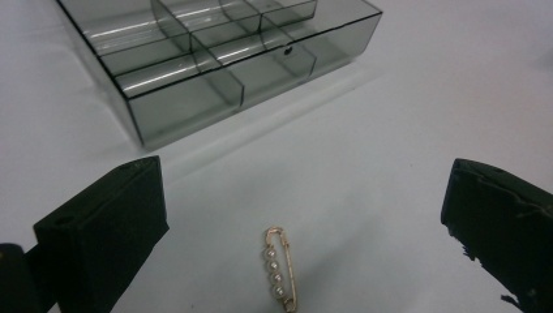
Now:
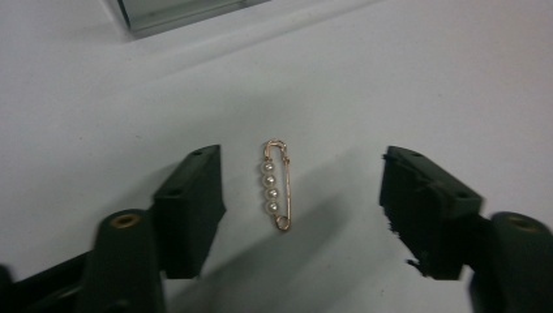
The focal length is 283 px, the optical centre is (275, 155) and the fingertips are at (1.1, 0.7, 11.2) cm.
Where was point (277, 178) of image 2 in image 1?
[280, 263]
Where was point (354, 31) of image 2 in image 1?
[330, 121]
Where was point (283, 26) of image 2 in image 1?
[270, 125]
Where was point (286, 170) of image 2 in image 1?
[287, 253]
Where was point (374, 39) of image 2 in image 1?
[348, 125]
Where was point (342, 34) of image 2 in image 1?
[320, 124]
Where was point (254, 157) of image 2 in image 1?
[257, 245]
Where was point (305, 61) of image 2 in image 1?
[292, 152]
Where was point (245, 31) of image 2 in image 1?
[238, 134]
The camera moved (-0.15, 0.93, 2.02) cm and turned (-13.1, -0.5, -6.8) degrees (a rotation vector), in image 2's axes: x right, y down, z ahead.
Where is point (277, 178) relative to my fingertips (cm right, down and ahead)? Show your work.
Same point in image 1: (280, 263)
Lens distortion: small
With the camera's turn undone = (280, 263) rotated by (13.1, 0.5, 6.8) degrees = (274, 194)
Shift in y = 194 − 178 = 16 px
Pixels from centre = 194 − 155 = 39 px
Depth = (focal length × move down − pixels from centre × move ahead) ÷ shift = (283 × 0.93 − 39 × 2.02) ÷ 16 = (263.19 − 78.78) ÷ 16 = 184.41 ÷ 16 = 11.5 cm
Right of the camera = (x − centre x) × depth ÷ focal length = (277 − 275) × 11.5 ÷ 283 = 0.1 cm
Down from the camera = (y − centre y) × depth ÷ focal length = (178 − 155) × 11.5 ÷ 283 = 0.9 cm
Offset = (right, down, depth) − fingertips = (0.1, 0.9, 11.5) − (1.1, 0.7, 11.2) = (-1.0, 0.2, 0.3) cm
Between the fingers? yes
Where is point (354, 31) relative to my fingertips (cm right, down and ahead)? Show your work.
Same point in image 1: (330, 121)
Lens distortion: small
With the camera's turn undone = (330, 121) rotated by (13.1, 0.5, 6.8) degrees = (343, 60)
Shift in y = 60 − 31 = 29 px
Pixels from centre = 60 − 155 = -95 px
Depth = (focal length × move down − pixels from centre × move ahead) ÷ shift = (283 × 0.93 − (-95) × 2.02) ÷ 29 = (263.19 − (-191.9)) ÷ 29 = 455.09 ÷ 29 = 15.7 cm
Right of the camera = (x − centre x) × depth ÷ focal length = (354 − 275) × 15.7 ÷ 283 = 4.4 cm
Down from the camera = (y − centre y) × depth ÷ focal length = (31 − 155) × 15.7 ÷ 283 = -6.9 cm
Offset = (right, down, depth) − fingertips = (4.4, -6.9, 15.7) − (1.1, 0.7, 11.2) = (3.3, -7.6, 4.5) cm
Between the fingers? no
